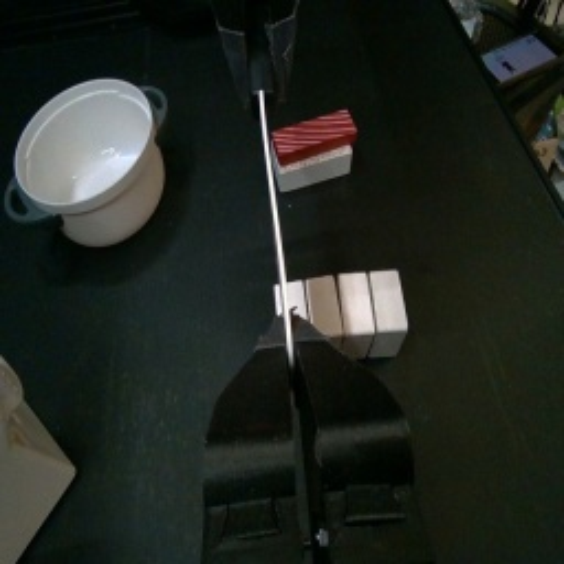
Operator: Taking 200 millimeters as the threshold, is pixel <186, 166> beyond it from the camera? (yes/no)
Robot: yes
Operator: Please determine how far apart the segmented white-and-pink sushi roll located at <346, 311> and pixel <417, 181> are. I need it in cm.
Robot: 14.6 centimeters
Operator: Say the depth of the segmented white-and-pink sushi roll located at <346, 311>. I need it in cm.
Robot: 23.5 centimeters
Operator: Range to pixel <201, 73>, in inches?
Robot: 15.3 inches
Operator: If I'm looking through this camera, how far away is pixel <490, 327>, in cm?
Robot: 26.5 centimeters
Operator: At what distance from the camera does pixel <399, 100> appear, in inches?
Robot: 14.2 inches
